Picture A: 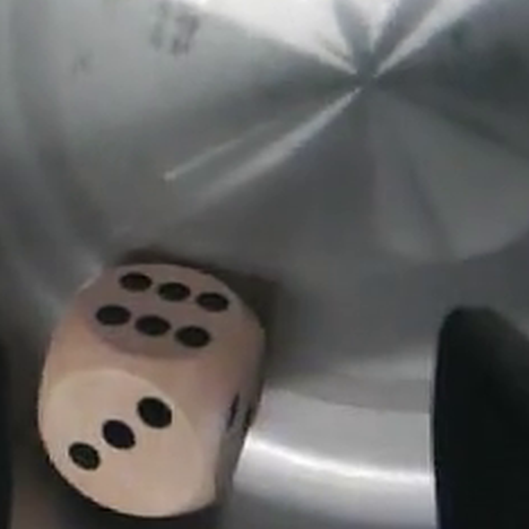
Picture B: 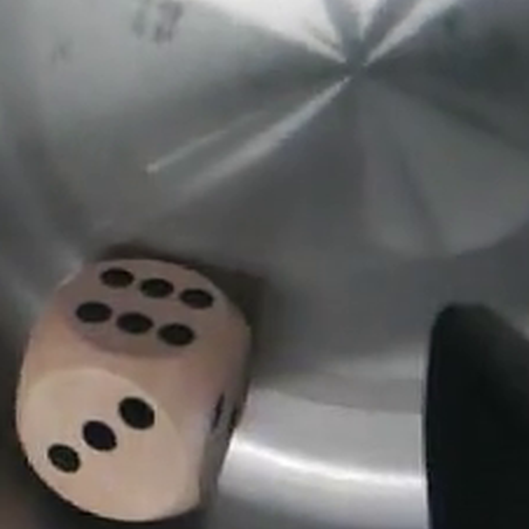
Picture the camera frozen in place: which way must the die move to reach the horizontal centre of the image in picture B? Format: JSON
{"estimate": "right"}

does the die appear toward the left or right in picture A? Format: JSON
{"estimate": "left"}

